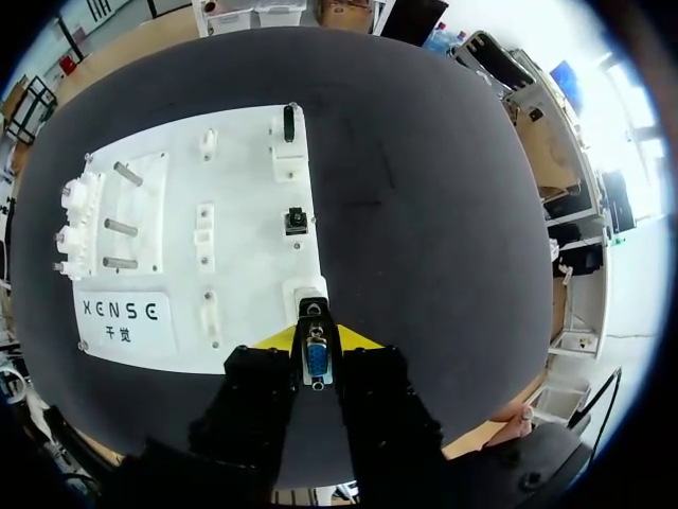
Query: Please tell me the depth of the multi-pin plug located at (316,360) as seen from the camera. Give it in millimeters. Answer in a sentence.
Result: The z-distance from the camera to the multi-pin plug located at (316,360) is 98 millimeters.
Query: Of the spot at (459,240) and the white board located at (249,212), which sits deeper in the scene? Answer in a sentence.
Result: Between the spot at (459,240) and the white board located at (249,212), the one lying at greater depth is the spot at (459,240).
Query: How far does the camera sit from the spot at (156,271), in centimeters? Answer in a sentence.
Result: Along the camera's viewing axis, the spot at (156,271) is 15.2 centimeters out.
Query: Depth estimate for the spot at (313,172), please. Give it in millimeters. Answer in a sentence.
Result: The estimated depth of the spot at (313,172) from the camera is 202 millimeters.
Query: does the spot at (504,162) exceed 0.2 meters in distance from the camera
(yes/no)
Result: Yes.
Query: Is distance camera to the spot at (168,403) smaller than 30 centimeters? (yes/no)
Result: Yes.
